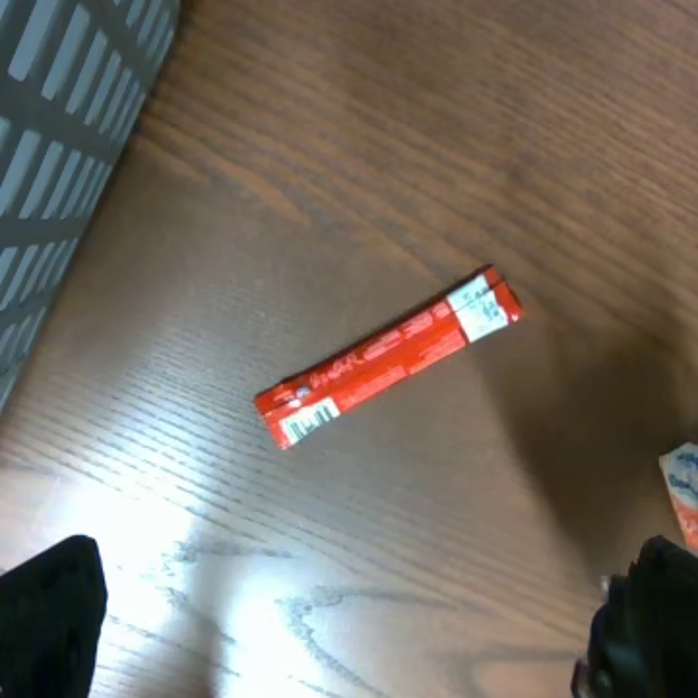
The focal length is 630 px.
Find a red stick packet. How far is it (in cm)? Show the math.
Position in the image: (475, 309)
Opposite edges: (267, 424), (508, 290)
Size in pixels = √((508 − 267)² + (424 − 290)²) = 276 px
Physical size ≈ 15.6 cm
Depth = focal length × physical size ÷ size in pixels = 630 × 15.6 ÷ 276 = 35.6 cm
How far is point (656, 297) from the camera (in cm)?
37.5
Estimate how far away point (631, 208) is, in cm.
36.6
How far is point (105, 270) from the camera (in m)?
0.34
